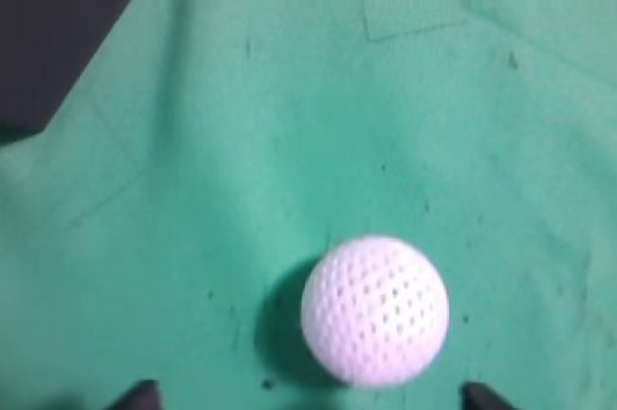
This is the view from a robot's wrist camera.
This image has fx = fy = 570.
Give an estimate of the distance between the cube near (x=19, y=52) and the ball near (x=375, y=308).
0.110 m
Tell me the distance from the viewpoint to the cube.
0.143 m
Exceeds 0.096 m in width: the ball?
no
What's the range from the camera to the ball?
0.143 m
